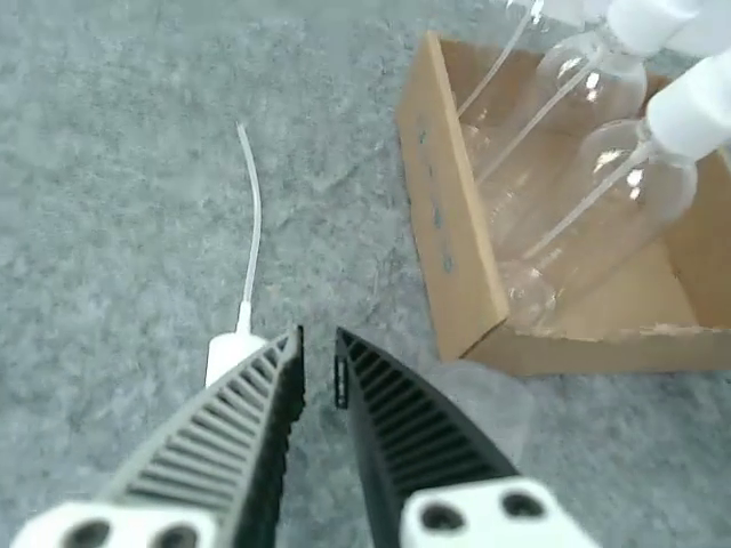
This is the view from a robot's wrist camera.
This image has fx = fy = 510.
(1) What's the range from the camera to the spot at (620, 26)?
1. 32.1 cm
2. 10.8 cm
3. 55.6 cm
4. 18.6 cm
Solution: 4. 18.6 cm
(2) What's the camera depth reading for the spot at (635, 425)?
1. 45.7 cm
2. 22.9 cm
3. 32.4 cm
4. 64.5 cm
Solution: 2. 22.9 cm
(3) Given the spot at (366, 425) and the spot at (97, 462), return the one closer to the camera.
1. the spot at (97, 462)
2. the spot at (366, 425)
Solution: 2. the spot at (366, 425)
(4) I want to know how far the spot at (162, 214) is from the camera.
1. 48.1 cm
2. 210.4 cm
3. 23.0 cm
4. 100.6 cm
Solution: 3. 23.0 cm
(5) What's the length of the vector from the spot at (3, 483) to the spot at (162, 214)?
1. 6.6 cm
2. 11.8 cm
Solution: 2. 11.8 cm
(6) What distance separates the spot at (97, 462) from the spot at (330, 490)?
1. 16.7 cm
2. 8.0 cm
Solution: 2. 8.0 cm
